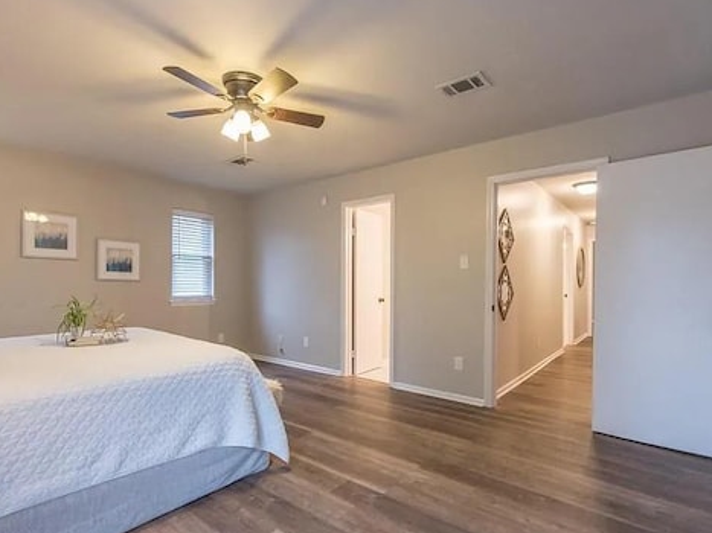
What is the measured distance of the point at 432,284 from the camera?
4008 millimetres

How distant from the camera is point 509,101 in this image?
111 inches

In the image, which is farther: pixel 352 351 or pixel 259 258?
pixel 259 258

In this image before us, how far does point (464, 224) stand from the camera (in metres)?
3.80

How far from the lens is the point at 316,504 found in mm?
1977

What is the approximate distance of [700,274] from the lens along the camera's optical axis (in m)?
2.64

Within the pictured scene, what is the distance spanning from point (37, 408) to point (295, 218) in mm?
3884

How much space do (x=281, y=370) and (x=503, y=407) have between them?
2.65 m

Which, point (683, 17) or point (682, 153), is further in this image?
point (682, 153)

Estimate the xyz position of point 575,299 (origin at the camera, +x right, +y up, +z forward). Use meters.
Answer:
(4.13, -0.64, 7.56)

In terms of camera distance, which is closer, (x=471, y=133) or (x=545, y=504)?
(x=545, y=504)

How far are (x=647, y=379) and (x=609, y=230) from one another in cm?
110

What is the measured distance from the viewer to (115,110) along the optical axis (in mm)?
2931

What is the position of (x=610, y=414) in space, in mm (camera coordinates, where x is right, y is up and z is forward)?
(1883, -1108, 2942)

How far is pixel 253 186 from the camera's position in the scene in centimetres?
527

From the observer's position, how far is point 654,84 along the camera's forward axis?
260 centimetres

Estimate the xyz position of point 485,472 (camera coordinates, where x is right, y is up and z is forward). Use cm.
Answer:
(77, -124, 235)

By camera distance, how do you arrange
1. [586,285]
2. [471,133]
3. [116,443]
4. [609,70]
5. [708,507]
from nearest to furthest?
[116,443] < [708,507] < [609,70] < [471,133] < [586,285]

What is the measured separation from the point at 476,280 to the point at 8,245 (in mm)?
4350

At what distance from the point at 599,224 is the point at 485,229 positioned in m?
0.90

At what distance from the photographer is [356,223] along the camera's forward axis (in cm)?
478

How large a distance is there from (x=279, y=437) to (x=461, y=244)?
96.0 inches

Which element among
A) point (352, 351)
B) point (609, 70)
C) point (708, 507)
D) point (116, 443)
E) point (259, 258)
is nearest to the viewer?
point (116, 443)
